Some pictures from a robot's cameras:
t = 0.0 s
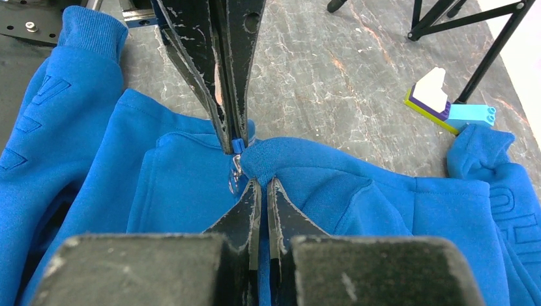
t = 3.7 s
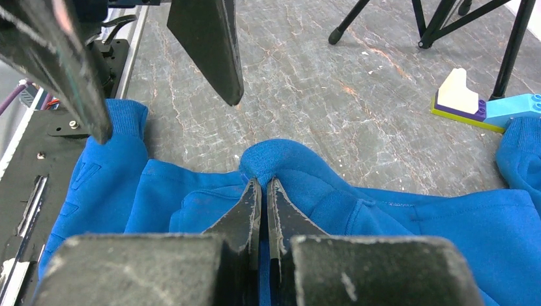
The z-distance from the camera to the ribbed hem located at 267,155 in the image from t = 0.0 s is 14.0 centimetres.
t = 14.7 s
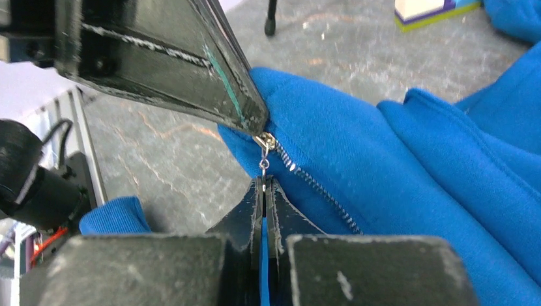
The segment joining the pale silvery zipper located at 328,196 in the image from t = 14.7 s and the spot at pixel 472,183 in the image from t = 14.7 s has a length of 5.2 centimetres.
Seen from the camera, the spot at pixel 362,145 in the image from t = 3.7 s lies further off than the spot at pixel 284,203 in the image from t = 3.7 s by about 26.5 centimetres.
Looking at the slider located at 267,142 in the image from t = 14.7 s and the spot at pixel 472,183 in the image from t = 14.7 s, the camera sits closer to the spot at pixel 472,183 in the image from t = 14.7 s.
